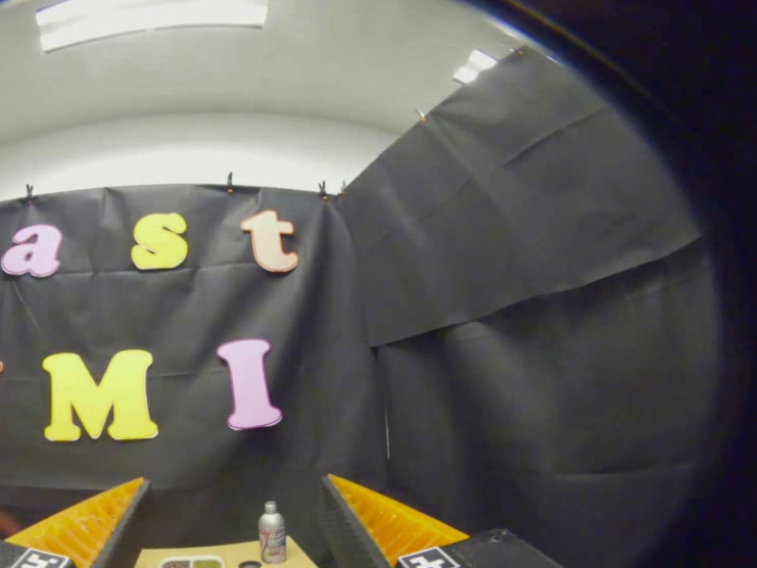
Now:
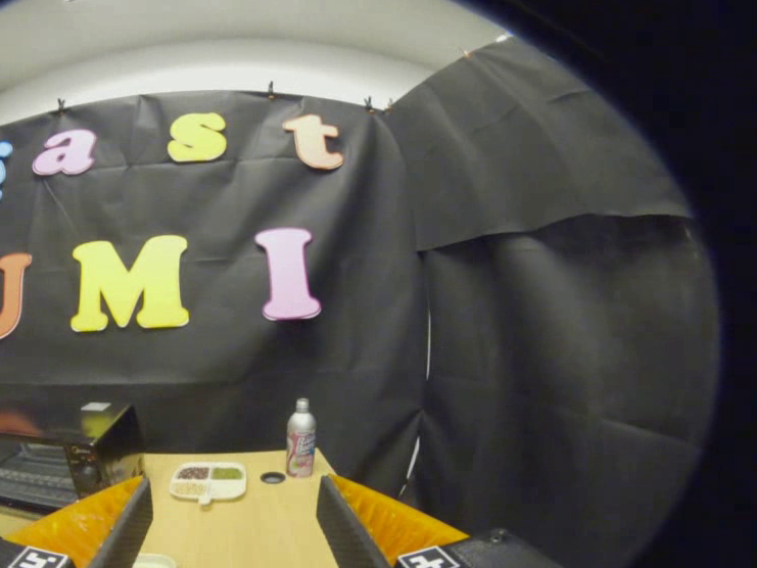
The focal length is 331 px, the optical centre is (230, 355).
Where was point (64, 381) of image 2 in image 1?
[42, 484]
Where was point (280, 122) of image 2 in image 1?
[238, 221]
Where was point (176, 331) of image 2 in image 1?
[146, 442]
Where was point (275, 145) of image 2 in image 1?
[233, 249]
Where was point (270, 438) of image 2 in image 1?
[242, 536]
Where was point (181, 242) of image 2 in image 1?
[147, 357]
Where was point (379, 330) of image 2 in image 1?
[338, 426]
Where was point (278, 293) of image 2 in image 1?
[241, 405]
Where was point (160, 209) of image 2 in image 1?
[126, 321]
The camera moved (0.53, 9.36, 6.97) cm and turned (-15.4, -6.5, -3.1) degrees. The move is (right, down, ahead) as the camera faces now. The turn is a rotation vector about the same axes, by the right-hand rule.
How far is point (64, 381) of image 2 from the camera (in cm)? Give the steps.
Same point in image 1: (42, 484)
Lens distortion: too large to triangulate
Depth by eye ≈ 91.0 cm
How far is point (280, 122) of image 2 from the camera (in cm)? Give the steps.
Same point in image 1: (238, 221)
Lens distortion: too large to triangulate
Depth by eye ≈ 87.2 cm
